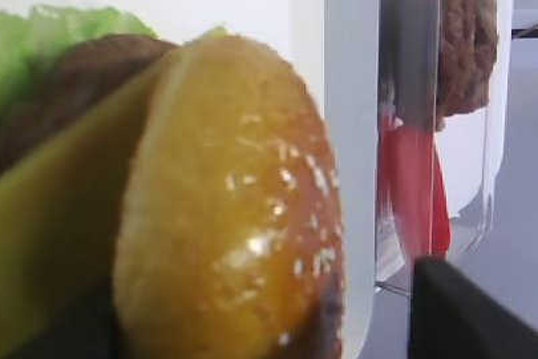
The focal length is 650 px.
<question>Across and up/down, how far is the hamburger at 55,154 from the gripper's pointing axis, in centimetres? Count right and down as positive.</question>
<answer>-4.2, -3.1</answer>
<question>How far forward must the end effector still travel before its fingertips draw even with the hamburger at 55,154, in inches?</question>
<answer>0.4</answer>
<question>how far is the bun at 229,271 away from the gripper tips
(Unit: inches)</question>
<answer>1.3</answer>
